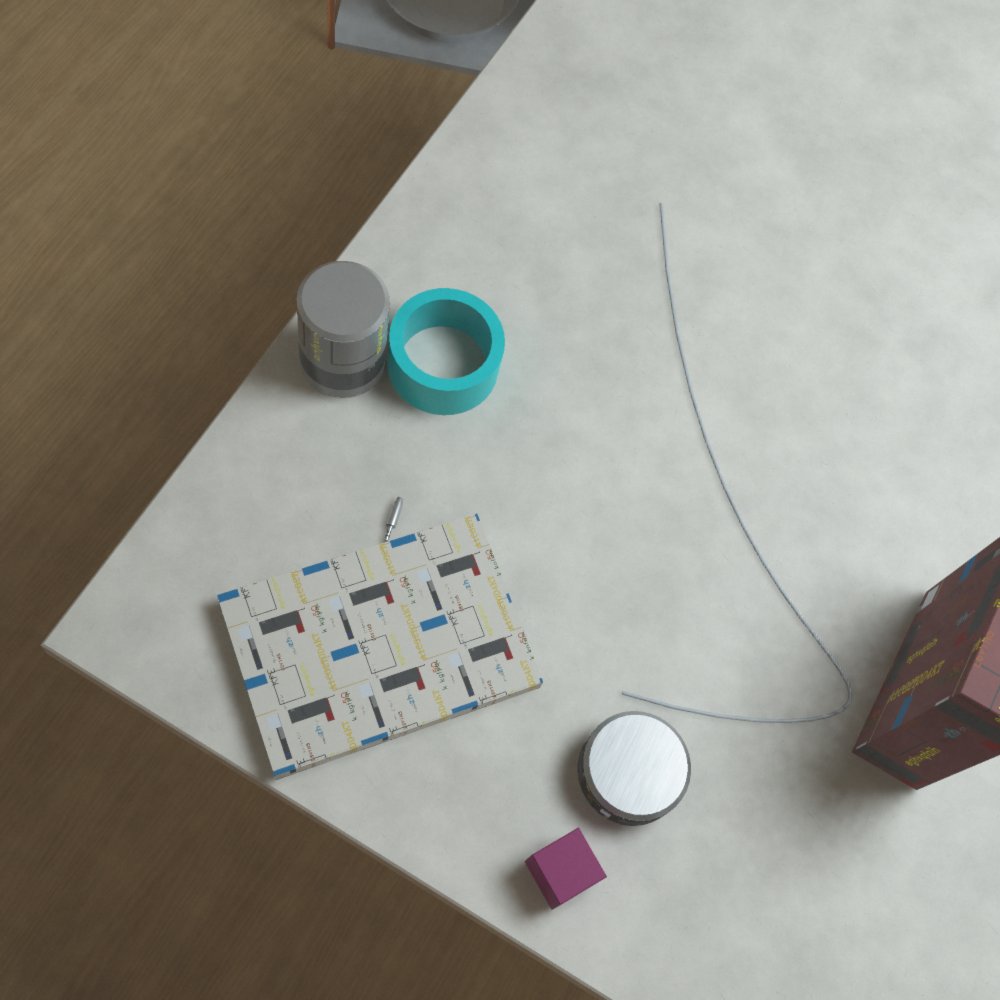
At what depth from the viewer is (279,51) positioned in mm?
2178

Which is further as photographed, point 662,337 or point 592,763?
point 662,337

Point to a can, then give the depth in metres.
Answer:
(342, 328), 1.067 metres

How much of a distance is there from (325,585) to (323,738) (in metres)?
0.123

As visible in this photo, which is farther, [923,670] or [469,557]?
[469,557]

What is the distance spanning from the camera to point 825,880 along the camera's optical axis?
1061mm

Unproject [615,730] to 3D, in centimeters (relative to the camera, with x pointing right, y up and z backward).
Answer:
(9.0, -17.9, -105.0)

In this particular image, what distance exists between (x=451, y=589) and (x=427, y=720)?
10.9 centimetres

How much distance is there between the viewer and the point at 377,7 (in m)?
2.217

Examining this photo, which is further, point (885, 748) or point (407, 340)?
point (407, 340)

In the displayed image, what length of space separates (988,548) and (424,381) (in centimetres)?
46.9

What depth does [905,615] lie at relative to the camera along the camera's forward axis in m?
1.152

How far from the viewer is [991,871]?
3.540ft

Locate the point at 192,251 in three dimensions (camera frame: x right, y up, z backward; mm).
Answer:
(-461, 373, -2025)

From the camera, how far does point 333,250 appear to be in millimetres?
2054

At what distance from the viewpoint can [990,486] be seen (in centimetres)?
120.8

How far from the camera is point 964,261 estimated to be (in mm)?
1295

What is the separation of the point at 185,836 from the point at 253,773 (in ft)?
2.424
